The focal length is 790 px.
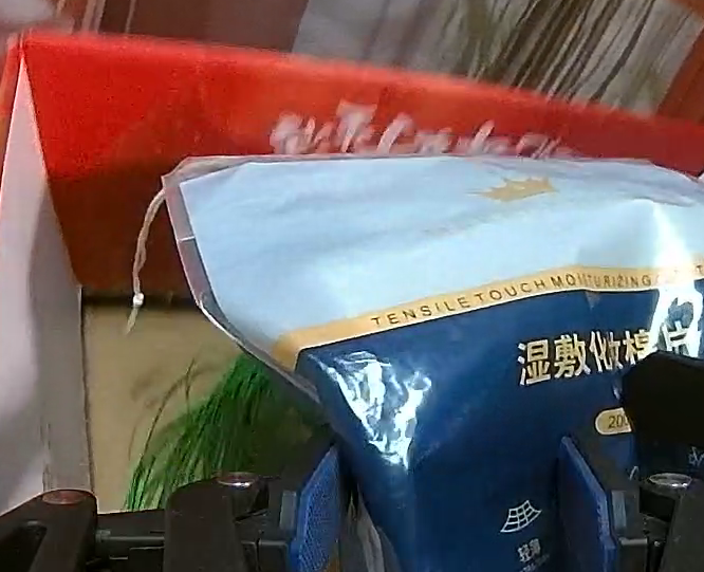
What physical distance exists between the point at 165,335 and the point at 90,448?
2.29 inches

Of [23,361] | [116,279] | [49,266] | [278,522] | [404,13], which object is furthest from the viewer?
[404,13]

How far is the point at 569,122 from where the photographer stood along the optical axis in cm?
28.7

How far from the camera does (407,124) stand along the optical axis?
0.271 metres

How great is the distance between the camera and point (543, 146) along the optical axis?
0.958 ft

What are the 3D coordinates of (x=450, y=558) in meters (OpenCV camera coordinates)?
(0.016, 0.048, 0.132)

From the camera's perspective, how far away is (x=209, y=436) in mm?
281

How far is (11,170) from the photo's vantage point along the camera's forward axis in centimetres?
18.8

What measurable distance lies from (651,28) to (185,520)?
512 mm

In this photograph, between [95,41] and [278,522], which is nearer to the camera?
[278,522]

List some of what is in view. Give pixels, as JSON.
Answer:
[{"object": "cotton pad pack", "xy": [466, 391]}, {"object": "red box", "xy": [358, 137]}]

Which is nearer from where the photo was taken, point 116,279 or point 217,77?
point 217,77

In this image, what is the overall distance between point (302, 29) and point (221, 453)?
0.294 m

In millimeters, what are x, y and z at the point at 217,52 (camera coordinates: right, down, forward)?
(-43, -72, 236)

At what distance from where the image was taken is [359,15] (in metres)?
0.470

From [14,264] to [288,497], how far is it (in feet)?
0.367

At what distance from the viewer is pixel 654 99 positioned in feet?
1.807

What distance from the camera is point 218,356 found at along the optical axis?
0.306 metres
